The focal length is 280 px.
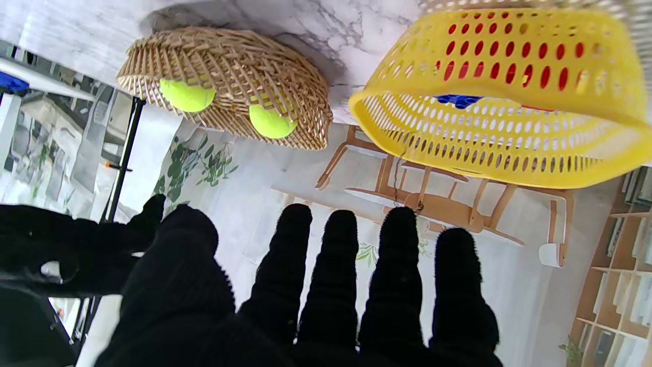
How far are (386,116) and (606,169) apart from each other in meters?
0.153

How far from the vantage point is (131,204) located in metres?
1.212

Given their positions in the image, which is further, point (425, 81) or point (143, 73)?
point (143, 73)

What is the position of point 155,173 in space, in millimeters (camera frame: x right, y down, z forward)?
(-693, -90, 1164)

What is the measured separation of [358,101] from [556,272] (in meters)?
0.668

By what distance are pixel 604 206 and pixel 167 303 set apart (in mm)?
824

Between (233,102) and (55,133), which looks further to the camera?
(55,133)

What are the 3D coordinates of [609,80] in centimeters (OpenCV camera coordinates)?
(12.6, -5.0, 11.8)

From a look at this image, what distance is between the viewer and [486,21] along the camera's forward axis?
14.7 cm

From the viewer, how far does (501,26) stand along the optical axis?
0.467 ft

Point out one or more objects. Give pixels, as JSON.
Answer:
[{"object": "blue block", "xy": [456, 100]}]

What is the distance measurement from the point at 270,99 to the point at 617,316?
2.506ft

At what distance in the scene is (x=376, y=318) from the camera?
105mm

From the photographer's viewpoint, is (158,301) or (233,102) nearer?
(158,301)

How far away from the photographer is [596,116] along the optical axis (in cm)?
11.6

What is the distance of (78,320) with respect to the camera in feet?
4.106

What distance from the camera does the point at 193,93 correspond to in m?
0.355

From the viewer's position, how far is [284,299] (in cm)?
10.9
